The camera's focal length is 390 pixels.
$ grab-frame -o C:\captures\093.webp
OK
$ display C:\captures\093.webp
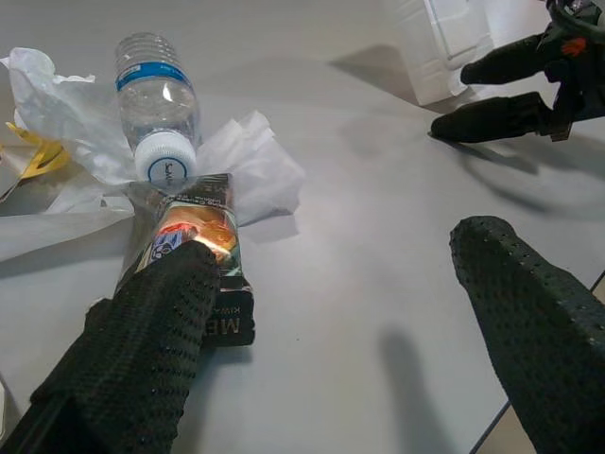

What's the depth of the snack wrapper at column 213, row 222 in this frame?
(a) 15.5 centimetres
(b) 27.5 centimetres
a
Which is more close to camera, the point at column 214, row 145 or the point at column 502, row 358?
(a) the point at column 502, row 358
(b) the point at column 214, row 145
a
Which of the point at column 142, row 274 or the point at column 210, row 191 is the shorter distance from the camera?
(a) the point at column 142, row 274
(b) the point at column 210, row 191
a
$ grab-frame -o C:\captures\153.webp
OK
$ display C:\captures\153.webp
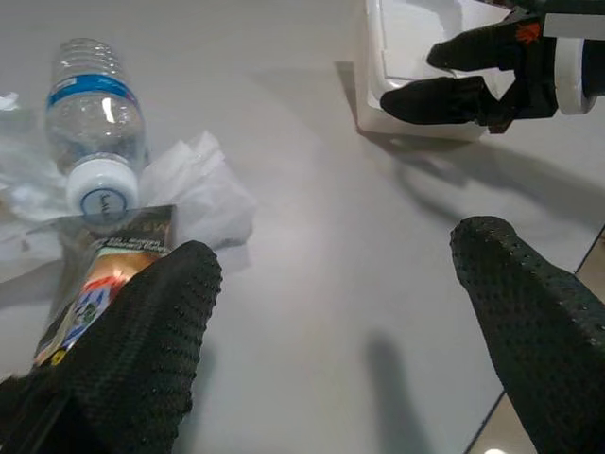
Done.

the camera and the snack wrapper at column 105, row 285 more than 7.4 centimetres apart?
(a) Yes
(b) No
a
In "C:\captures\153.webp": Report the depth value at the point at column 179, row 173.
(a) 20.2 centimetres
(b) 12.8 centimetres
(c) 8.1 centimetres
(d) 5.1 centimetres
a
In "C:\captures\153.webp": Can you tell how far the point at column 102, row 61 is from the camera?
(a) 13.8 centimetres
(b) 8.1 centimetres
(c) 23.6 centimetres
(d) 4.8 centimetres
c
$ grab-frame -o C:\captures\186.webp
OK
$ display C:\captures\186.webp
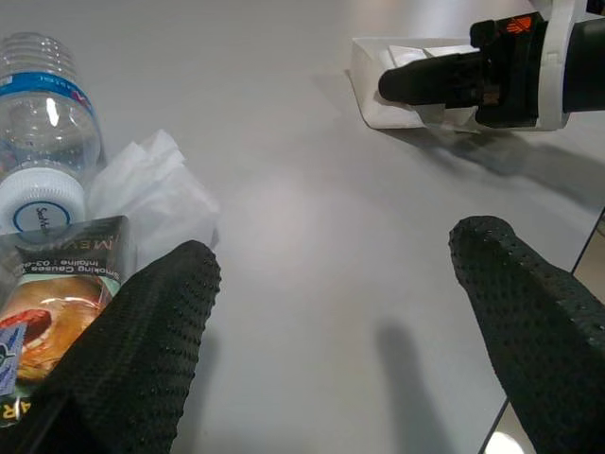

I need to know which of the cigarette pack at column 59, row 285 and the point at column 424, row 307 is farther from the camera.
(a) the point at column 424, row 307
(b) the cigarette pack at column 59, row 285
a
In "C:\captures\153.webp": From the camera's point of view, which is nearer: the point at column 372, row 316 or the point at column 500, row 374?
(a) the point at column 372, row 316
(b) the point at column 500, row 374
b
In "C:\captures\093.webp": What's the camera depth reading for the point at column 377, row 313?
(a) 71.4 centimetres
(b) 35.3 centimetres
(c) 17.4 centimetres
c
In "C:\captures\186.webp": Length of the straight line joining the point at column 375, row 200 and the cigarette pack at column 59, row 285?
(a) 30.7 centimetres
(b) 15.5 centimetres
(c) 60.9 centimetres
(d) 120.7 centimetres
b
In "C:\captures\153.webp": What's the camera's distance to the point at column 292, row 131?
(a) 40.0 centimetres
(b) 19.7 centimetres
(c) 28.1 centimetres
c
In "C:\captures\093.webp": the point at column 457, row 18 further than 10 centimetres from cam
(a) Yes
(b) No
a
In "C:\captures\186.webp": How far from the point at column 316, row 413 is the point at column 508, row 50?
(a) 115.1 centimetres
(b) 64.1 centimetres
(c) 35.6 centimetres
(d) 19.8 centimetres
d
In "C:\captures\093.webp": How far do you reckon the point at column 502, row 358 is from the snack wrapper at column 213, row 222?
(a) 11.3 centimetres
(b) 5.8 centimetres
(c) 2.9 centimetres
a
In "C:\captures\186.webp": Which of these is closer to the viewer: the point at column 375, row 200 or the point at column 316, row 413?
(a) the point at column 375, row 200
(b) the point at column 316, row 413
b
